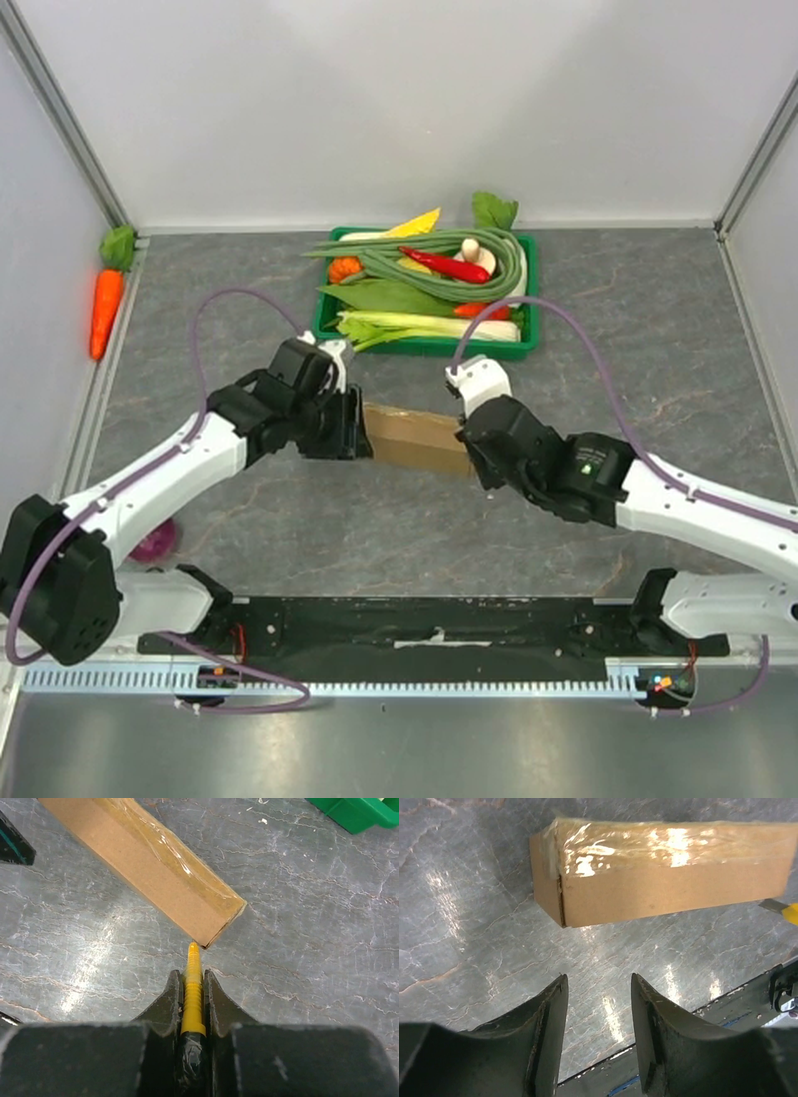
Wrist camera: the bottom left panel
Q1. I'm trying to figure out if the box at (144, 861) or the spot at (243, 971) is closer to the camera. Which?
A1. box at (144, 861)

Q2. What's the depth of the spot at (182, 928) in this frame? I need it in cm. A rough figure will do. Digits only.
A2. 20

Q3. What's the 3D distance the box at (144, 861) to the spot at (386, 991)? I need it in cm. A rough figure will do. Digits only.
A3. 33

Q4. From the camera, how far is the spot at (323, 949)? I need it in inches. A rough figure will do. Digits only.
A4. 12

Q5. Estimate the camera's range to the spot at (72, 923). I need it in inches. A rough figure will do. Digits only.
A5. 11

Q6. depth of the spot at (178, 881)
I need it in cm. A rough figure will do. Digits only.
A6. 19

